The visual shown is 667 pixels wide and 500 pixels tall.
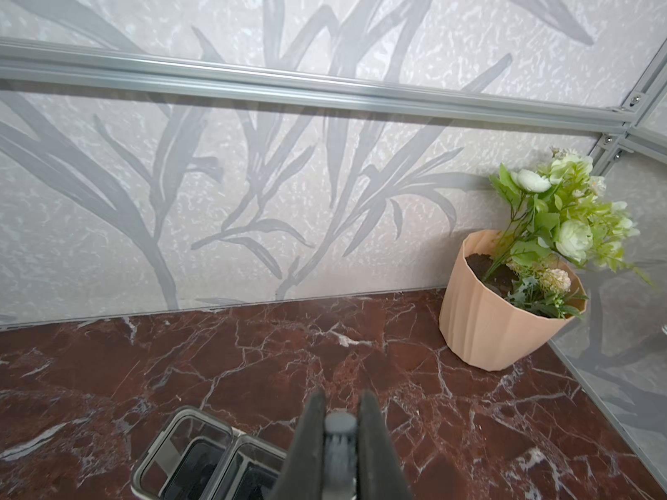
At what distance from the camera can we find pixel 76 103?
343mm

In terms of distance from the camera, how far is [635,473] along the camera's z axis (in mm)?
424

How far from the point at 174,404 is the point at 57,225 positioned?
0.301 metres

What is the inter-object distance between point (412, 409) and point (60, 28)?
642 millimetres

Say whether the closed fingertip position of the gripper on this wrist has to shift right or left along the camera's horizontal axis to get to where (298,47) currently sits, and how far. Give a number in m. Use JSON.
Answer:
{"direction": "left", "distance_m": 0.046}

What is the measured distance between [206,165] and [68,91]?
6.16 inches

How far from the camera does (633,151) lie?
0.475 meters

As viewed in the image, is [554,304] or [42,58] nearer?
[42,58]

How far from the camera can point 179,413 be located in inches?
13.09

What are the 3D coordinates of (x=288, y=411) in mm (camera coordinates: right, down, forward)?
(-70, 235, 441)

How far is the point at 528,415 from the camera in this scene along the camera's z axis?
0.473m

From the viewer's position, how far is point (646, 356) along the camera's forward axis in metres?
0.486

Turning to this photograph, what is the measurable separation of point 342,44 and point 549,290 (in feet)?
1.504

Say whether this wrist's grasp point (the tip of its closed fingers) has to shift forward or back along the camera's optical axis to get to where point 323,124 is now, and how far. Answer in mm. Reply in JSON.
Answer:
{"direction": "forward", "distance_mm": 319}

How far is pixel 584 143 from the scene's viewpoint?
1.735ft

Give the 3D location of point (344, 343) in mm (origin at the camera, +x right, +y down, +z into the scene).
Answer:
(22, 167, 536)

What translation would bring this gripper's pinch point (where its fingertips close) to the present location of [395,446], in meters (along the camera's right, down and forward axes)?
(0.090, 0.227, 0.324)

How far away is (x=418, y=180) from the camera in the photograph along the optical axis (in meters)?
0.508

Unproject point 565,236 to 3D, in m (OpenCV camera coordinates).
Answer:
(0.323, -0.018, 0.379)

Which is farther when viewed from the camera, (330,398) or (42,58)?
(330,398)

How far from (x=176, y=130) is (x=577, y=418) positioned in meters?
0.775

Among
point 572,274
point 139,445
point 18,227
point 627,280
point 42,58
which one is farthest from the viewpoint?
point 627,280

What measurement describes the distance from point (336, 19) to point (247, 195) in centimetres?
25.9

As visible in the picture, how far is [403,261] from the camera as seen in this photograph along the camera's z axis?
2.065 feet

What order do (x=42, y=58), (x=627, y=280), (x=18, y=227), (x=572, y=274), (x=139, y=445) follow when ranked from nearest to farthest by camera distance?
1. (x=42, y=58)
2. (x=139, y=445)
3. (x=18, y=227)
4. (x=572, y=274)
5. (x=627, y=280)

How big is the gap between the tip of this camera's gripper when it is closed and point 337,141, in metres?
0.398
